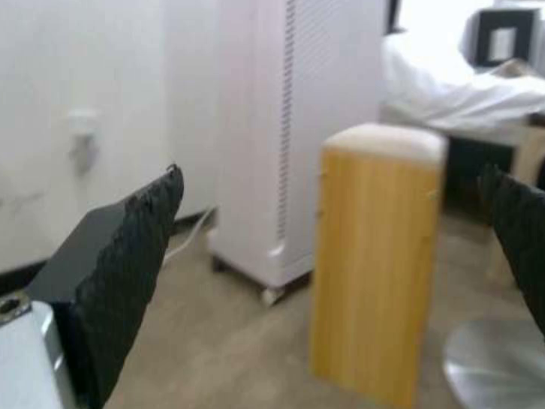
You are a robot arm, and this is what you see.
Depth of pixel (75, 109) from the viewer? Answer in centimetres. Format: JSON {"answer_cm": 107.8}
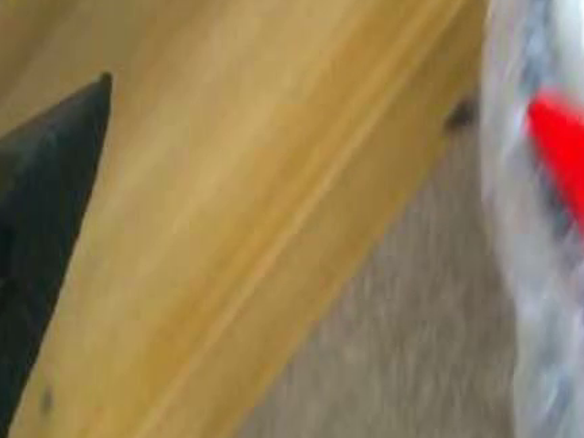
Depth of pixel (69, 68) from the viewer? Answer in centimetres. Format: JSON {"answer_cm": 53.2}
